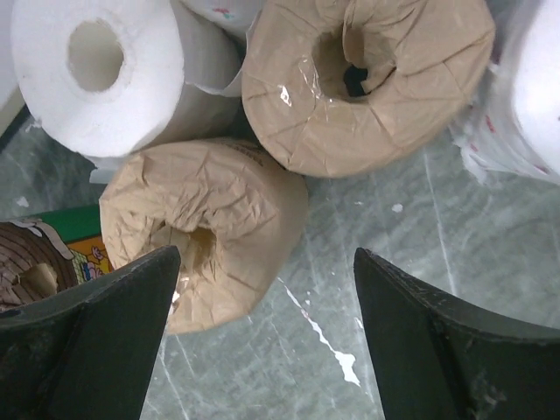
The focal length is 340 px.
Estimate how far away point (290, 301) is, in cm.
30.4
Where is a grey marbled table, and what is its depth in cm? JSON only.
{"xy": [477, 254], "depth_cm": 26.0}
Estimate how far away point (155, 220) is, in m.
0.180
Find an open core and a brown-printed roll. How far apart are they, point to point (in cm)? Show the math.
Open core: at (96, 70), depth ≈ 19.1 cm
Brown-printed roll: at (25, 263), depth ≈ 21.0 cm
Offset in the image plane ≈ 12.4 cm
Depth offset = 21.0 − 19.1 = 1.9 cm
Straight-line distance = √(offset in the image plane² + depth offset²) = √(12.4² + 1.9²) = 12.5 cm
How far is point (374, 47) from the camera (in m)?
0.157
